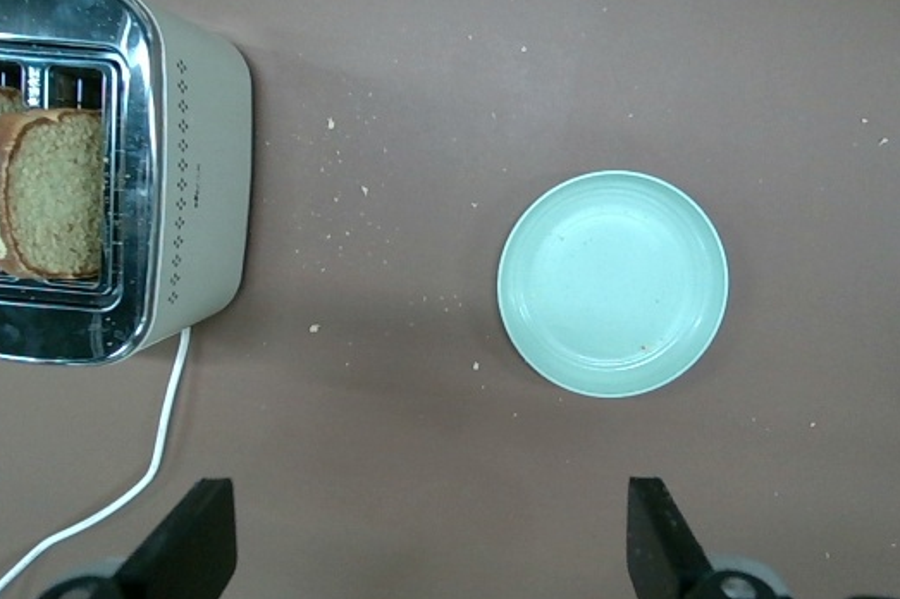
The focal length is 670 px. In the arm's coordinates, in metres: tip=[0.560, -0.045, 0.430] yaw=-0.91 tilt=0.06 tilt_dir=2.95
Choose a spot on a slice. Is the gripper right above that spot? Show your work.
Slice: pixel (43, 154)
Where the gripper would land: (485, 247)
Offset right in the picture ≈ -0.255 m
Offset up in the picture ≈ 0.088 m
Picture right, in the arm's axes = (cos(yaw), sin(yaw)) = (cos(-0.91), sin(-0.91)) = (0.614, -0.790)
Picture up, in the arm's axes = (-sin(yaw), cos(yaw)) = (0.790, 0.614)
Move = offset right × picture right + offset up × picture up = -0.255 × (0.614, -0.790) + 0.088 × (0.790, 0.614) = (-0.087, 0.255) m
Target = tip + move = (0.560, -0.045) + (-0.087, 0.255) = (0.473, 0.210) m
Length of the move = √((-0.087)² + 0.255²) = 0.269 m
Lined up (within 0.02 m)? 0.269 ≥ 0.02, so no
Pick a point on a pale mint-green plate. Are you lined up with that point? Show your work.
Pale mint-green plate: pixel (613, 283)
Where the gripper would land: (485, 247)
Offset right in the picture ≈ 0.113 m
Offset up in the picture ≈ -0.031 m
Picture right, in the arm's axes = (cos(yaw), sin(yaw)) = (cos(-0.91), sin(-0.91)) = (0.614, -0.790)
Picture up, in the arm's axes = (-sin(yaw), cos(yaw)) = (0.790, 0.614)
Move = offset right × picture right + offset up × picture up = 0.113 × (0.614, -0.790) + (-0.031) × (0.790, 0.614) = (0.045, -0.108) m
Target = tip + move = (0.560, -0.045) + (0.045, -0.108) = (0.605, -0.153) m
Length of the move = √(0.045² + (-0.108)²) = 0.117 m
Lined up (within 0.02 m)? 0.117 ≥ 0.02, so no
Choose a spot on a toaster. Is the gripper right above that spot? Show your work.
Toaster: pixel (66, 38)
Where the gripper would land: (485, 247)
Offset right in the picture ≈ -0.251 m
Offset up in the picture ≈ 0.159 m
Picture right, in the arm's axes = (cos(yaw), sin(yaw)) = (cos(-0.91), sin(-0.91)) = (0.614, -0.790)
Picture up, in the arm's axes = (-sin(yaw), cos(yaw)) = (0.790, 0.614)
Move = offset right × picture right + offset up × picture up = -0.251 × (0.614, -0.790) + 0.159 × (0.790, 0.614) = (-0.029, 0.296) m
Target = tip + move = (0.560, -0.045) + (-0.029, 0.296) = (0.531, 0.251) m
Length of the move = √((-0.029)² + 0.296²) = 0.297 m
Lined up (within 0.02 m)? 0.297 ≥ 0.02, so no
